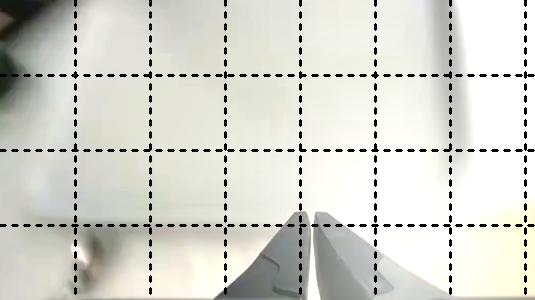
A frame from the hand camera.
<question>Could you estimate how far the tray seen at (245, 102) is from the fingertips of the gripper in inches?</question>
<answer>Close to 9.1 inches.</answer>
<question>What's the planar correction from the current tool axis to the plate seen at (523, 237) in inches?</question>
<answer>5.0 inches right and 1.9 inches down, roughly.</answer>
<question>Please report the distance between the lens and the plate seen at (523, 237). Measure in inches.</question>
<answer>It's roughly 7.7 inches from the lens.</answer>
